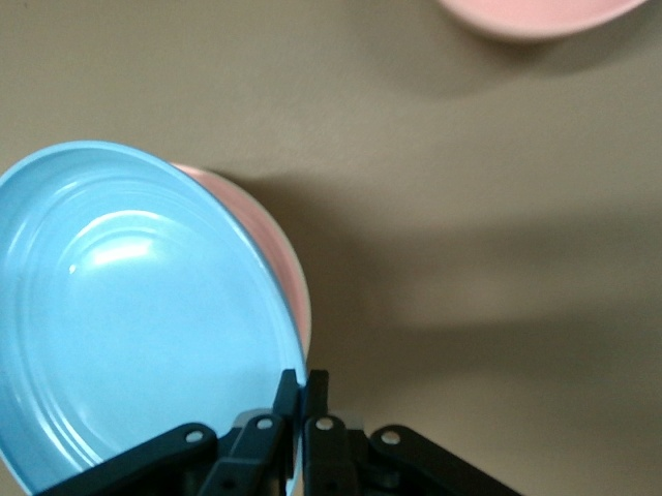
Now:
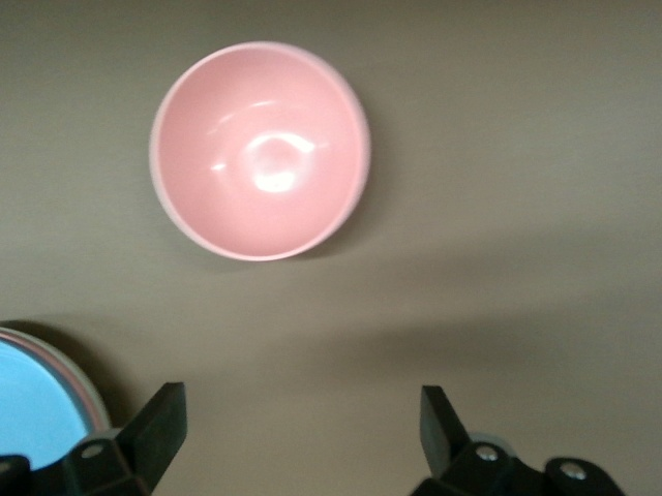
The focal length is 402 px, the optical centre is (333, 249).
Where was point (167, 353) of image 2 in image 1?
[362, 207]
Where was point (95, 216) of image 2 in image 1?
[280, 37]
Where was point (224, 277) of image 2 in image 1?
[441, 107]
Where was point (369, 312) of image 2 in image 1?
[646, 148]
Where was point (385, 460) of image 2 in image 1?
[646, 350]
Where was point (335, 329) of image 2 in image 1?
[591, 172]
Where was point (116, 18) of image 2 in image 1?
out of view
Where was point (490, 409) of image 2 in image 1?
out of view
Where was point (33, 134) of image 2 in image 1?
out of view
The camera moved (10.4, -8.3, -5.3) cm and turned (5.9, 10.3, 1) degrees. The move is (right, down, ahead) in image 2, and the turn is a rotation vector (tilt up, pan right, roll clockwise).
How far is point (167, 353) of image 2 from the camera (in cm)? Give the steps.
Same point in image 1: (362, 207)
Lens distortion: small
Corrected for the turn = (362, 207) rotated by (-5.9, -10.3, -1) degrees = (289, 249)
Parallax in x = 289 - 167 = 122 px
Pixels from centre = 289 - 333 = -44 px
Depth = (focal length * move right - pixels from centre * move ahead) / parallax = (402 * 10.4 - (-44) * (-5.3)) / 122 = (4180.8 - 233.2) / 122 = 3947.6 / 122 = 32.4 cm
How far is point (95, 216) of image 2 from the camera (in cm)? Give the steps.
Same point in image 1: (280, 37)
Lens distortion: small
Corrected for the turn = (280, 37) rotated by (-5.9, -10.3, -1) degrees = (205, 82)
Parallax in y = 82 - 216 = -134 px
Pixels from centre = 82 - 249 = -167 px
Depth = (focal length * move down - pixels from centre * move ahead) / parallax = (402 * (-8.3) - (-167) * (-5.3)) / (-134) = (-3336.6 - 885.1) / (-134) = -4221.7 / (-134) = 31.5 cm
